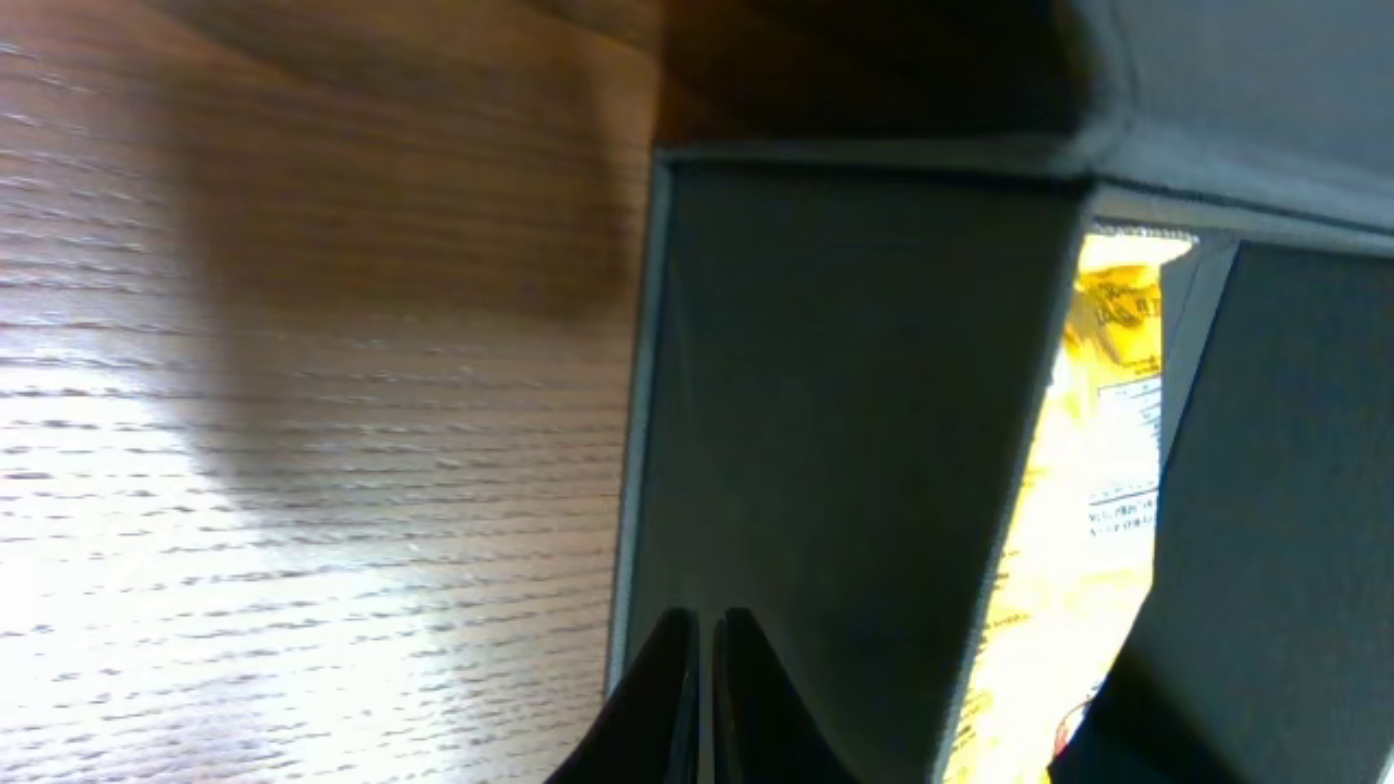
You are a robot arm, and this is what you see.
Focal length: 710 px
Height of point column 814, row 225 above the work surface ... 4.2 centimeters
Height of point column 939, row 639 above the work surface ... 7.3 centimeters
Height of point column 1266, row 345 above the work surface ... 1.7 centimeters
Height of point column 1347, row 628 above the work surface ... 5.9 centimeters
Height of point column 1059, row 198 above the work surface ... 7.5 centimeters
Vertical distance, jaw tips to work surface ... 5.0 centimeters
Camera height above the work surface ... 11.9 centimeters
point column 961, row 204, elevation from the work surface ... 6.5 centimeters
